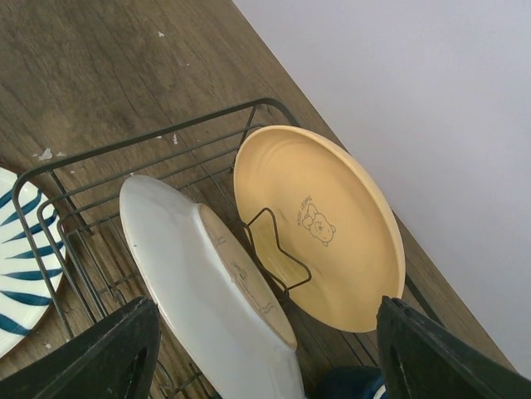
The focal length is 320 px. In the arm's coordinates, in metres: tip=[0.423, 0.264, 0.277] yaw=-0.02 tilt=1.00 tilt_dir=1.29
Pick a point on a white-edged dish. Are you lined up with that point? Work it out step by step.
White-edged dish: at (25, 294)
Going straight down, the gripper lands at: (212, 339)
Error right in the image ≈ -0.127 m
Error up in the image ≈ 0.045 m
Image right, in the arm's axes = (cos(yaw), sin(yaw)) = (cos(-0.02), sin(-0.02)) = (1.000, -0.020)
Image up, in the arm's axes = (-sin(yaw), cos(yaw)) = (0.020, 1.000)
Move = error right × image right + error up × image up = -0.127 × (1.000, -0.020) + 0.045 × (0.020, 1.000) = (-0.126, 0.048) m
New position = tip + move = (0.423, 0.264) + (-0.126, 0.048) = (0.297, 0.312) m
Distance to move = √((-0.126)² + 0.048²) = 0.135 m
Lined up (within 0.02 m)? 0.135 ≥ 0.02, so no
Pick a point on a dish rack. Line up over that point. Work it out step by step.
Dish rack: at (191, 154)
Going straight down, the gripper lands at: (212, 339)
Error right in the image ≈ -0.005 m
Error up in the image ≈ 0.231 m
Image right, in the arm's axes = (cos(yaw), sin(yaw)) = (cos(-0.02), sin(-0.02)) = (1.000, -0.020)
Image up, in the arm's axes = (-sin(yaw), cos(yaw)) = (0.020, 1.000)
Move = error right × image right + error up × image up = -0.005 × (1.000, -0.020) + 0.231 × (0.020, 1.000) = (0.000, 0.231) m
New position = tip + move = (0.423, 0.264) + (0.000, 0.231) = (0.423, 0.495) m
Distance to move = √(0.000² + 0.231²) = 0.231 m
Already lined up (within 0.02 m)? 0.231 ≥ 0.02, so no
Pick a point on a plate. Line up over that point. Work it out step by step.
Plate: at (336, 222)
Going straight down, the gripper lands at: (212, 339)
Error right in the image ≈ 0.113 m
Error up in the image ≈ 0.104 m
Image right, in the arm's axes = (cos(yaw), sin(yaw)) = (cos(-0.02), sin(-0.02)) = (1.000, -0.020)
Image up, in the arm's axes = (-sin(yaw), cos(yaw)) = (0.020, 1.000)
Move = error right × image right + error up × image up = 0.113 × (1.000, -0.020) + 0.104 × (0.020, 1.000) = (0.115, 0.102) m
New position = tip + move = (0.423, 0.264) + (0.115, 0.102) = (0.538, 0.366) m
Distance to move = √(0.115² + 0.102²) = 0.154 m
Already lined up (within 0.02 m)? 0.154 ≥ 0.02, so no
